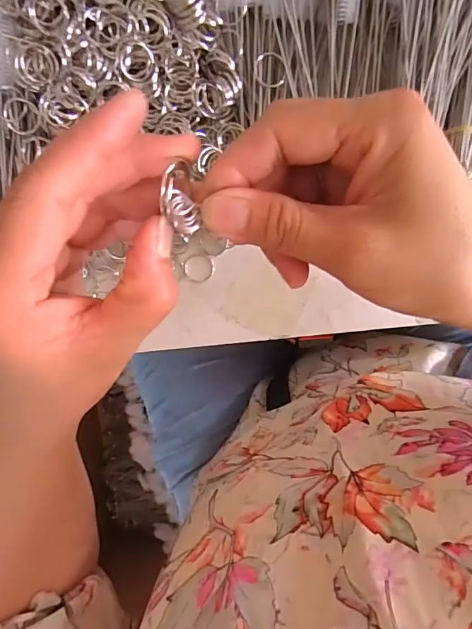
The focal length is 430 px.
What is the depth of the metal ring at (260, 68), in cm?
32.4
